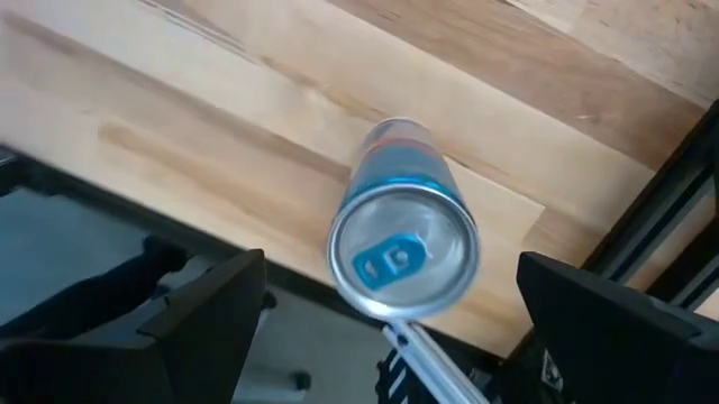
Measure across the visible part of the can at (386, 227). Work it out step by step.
True size: about 4.9 cm
Edge pixels: (327, 256), (459, 193)
Size in the image = sqrt((459 - 327)^2 + (256 - 193)^2) = 146 px
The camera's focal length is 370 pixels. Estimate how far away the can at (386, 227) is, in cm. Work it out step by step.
Depth = focal length * true size / size in the image = 370 * 4.9 / 146 = 12.4 cm
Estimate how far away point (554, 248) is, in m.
0.264
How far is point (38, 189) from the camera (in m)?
0.270
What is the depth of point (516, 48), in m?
0.218
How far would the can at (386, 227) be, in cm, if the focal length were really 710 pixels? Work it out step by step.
Depth = focal length * true size / size in the image = 710 * 4.9 / 146 = 23.8 cm
